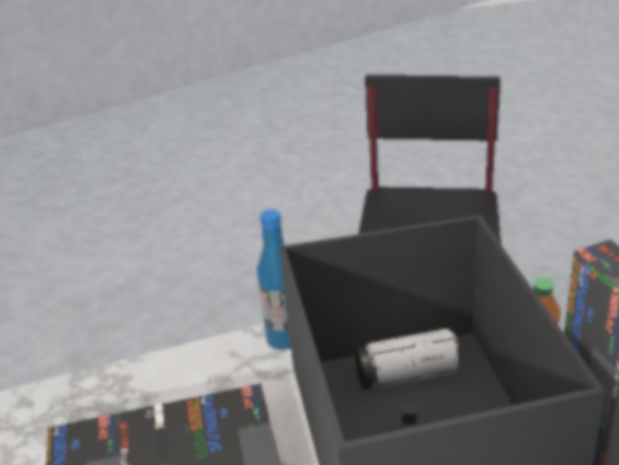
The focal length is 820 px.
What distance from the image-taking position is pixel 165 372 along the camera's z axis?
4.252 feet

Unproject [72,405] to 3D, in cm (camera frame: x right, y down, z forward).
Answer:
(-34.1, 25.4, 125.1)

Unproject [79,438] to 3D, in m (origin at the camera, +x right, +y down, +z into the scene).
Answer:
(-0.296, 0.270, 1.115)

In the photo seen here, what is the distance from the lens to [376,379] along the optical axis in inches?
46.49

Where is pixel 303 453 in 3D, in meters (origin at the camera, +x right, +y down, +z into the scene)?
(-0.009, 0.303, 1.125)

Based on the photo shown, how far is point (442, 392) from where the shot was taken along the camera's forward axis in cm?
119.6

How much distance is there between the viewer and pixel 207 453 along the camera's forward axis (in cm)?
107.0

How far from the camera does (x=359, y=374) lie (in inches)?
47.64

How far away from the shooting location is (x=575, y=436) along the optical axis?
2.929ft

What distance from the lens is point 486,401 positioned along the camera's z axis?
1.171 meters

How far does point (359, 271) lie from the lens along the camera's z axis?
3.957 feet

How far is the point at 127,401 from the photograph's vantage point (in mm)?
1247
